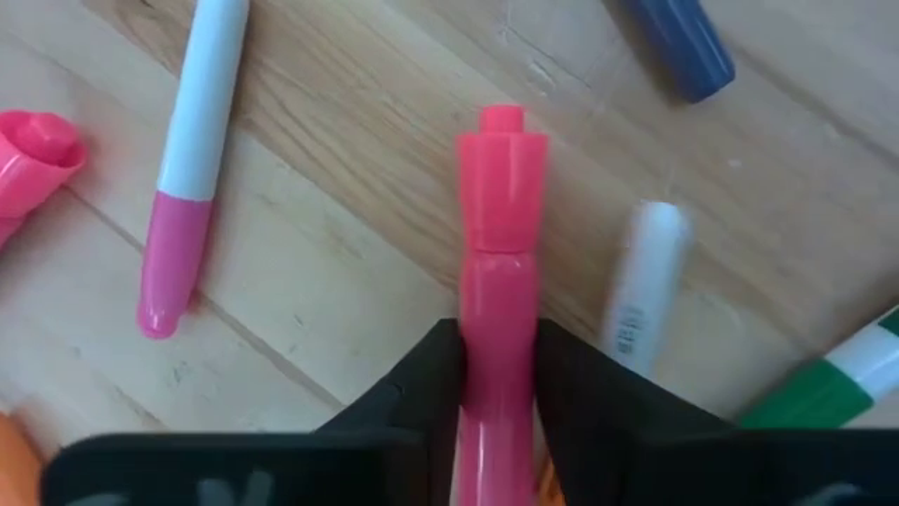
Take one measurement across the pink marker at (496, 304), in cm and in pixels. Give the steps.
True span ≈ 1.6 cm
Edges: (460, 304), (538, 305)
Span in pixels = √((538 - 460)² + (305 - 304)²) = 78 px
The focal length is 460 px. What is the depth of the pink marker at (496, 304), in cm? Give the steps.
Distance = focal length × true span / span in pixels = 460 × 1.6 / 78 = 9.4 cm
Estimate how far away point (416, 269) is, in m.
0.107
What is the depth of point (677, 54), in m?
0.085
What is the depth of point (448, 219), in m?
0.103
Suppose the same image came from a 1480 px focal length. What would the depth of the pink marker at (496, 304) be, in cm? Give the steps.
Distance = focal length × true span / span in pixels = 1480 × 1.6 / 78 = 30.4 cm
